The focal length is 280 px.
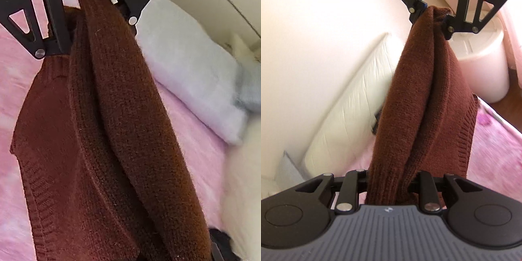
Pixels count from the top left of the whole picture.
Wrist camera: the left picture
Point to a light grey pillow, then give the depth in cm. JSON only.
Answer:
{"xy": [189, 72], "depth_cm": 111.8}

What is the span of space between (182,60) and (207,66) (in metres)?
0.135

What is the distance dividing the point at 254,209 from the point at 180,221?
885mm

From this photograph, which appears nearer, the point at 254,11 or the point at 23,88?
the point at 23,88

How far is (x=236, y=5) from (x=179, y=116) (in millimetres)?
1636

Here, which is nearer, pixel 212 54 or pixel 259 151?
pixel 259 151

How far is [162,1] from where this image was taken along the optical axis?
129.3 centimetres

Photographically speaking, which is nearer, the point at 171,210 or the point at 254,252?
the point at 171,210

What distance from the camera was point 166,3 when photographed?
1.307 meters

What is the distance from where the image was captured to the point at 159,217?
10.2 centimetres

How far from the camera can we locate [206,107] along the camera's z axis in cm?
114.3

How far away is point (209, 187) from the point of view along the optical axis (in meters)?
0.986

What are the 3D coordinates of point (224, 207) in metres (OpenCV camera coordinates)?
(0.339, 0.275, 0.965)

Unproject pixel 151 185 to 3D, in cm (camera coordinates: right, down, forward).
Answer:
(0.8, 2.0, 10.5)

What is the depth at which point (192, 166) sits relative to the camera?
99.6 cm

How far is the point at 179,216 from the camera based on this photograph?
101 millimetres

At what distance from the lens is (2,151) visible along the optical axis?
1.950 feet

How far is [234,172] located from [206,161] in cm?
12.6
